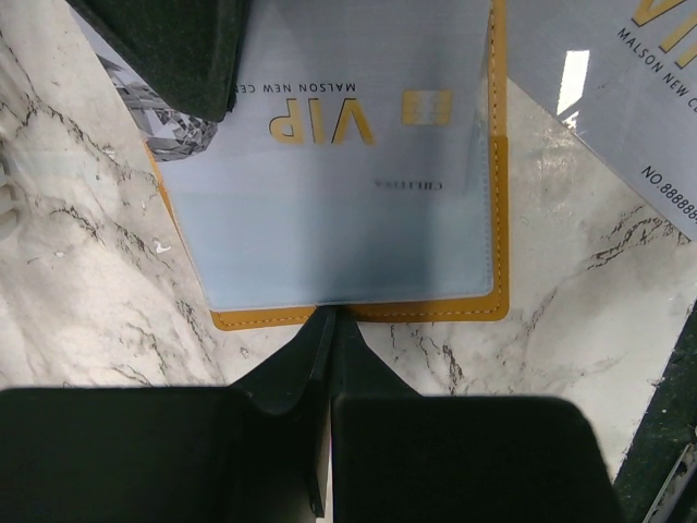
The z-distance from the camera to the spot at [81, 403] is 3.2 centimetres.
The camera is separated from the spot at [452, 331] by 14.8 centimetres.
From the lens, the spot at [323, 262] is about 13.0 centimetres away.
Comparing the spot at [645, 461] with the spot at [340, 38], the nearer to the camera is the spot at [340, 38].
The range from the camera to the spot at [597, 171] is 11.2 centimetres.
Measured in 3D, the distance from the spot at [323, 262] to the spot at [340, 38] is 6.1 centimetres.
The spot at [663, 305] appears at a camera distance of 12.8 centimetres.
